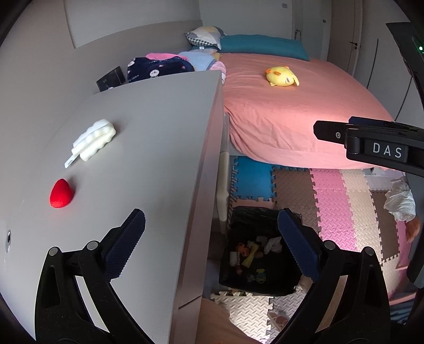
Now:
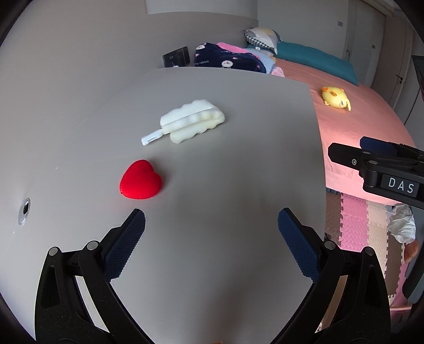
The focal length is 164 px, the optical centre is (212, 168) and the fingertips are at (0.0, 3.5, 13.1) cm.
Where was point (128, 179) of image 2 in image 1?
[52, 194]
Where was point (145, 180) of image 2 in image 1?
[60, 193]
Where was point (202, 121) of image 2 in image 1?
[97, 138]
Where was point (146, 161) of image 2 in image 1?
[63, 179]
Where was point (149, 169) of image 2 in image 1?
[63, 185]
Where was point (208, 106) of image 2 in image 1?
[103, 124]
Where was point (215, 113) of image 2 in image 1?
[104, 129]
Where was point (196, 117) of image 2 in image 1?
[91, 136]
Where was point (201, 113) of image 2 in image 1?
[94, 132]
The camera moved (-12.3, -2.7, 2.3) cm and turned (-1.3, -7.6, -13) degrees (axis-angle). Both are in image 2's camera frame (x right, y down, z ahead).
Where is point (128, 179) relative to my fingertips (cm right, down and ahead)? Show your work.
In image 1: (52, 194)
Lens distortion: too large to triangulate
Depth by eye ~ 15.5 cm
Right of the camera ~ -8.8 cm
Down from the camera ~ 1.1 cm
Offset = (right, down, depth) - fingertips = (-8.8, 1.1, 15.5) - (0.0, 3.5, 13.1) = (-8.8, -2.4, 2.4) cm
Would closing now pinch that exact spot? no
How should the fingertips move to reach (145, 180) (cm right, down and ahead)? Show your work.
In image 1: (60, 193)
Lens distortion: too large to triangulate
Depth by eye ~ 15.6 cm
Right of the camera ~ -6.8 cm
Down from the camera ~ 1.2 cm
Offset = (right, down, depth) - fingertips = (-6.8, 1.2, 15.6) - (0.0, 3.5, 13.1) = (-6.8, -2.3, 2.5) cm
Would closing now pinch that exact spot? no
